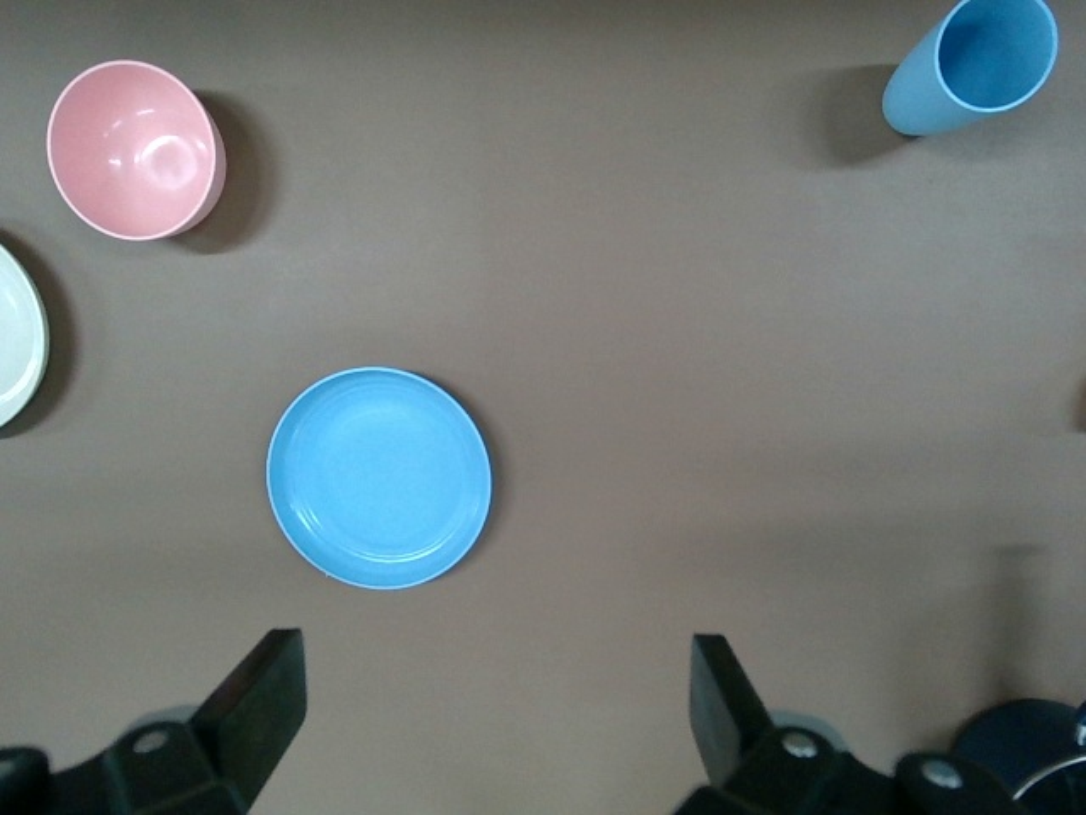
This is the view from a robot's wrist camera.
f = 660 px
- How far away does the blue plate sit from the point where this was shot?
- 58.9 centimetres
- For a 8 centimetres opening, is the blue plate narrow enough?
- no
